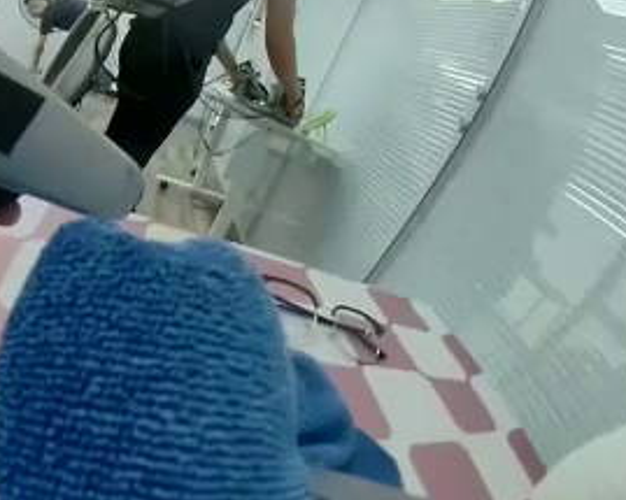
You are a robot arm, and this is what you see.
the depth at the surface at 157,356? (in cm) Somewhere near 5.5 cm.
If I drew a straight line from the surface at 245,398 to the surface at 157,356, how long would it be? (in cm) ~1.9 cm
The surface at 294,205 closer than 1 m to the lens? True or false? false
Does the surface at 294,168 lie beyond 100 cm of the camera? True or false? true
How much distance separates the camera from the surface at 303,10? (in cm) Roughly 240.9 cm from the viewpoint.
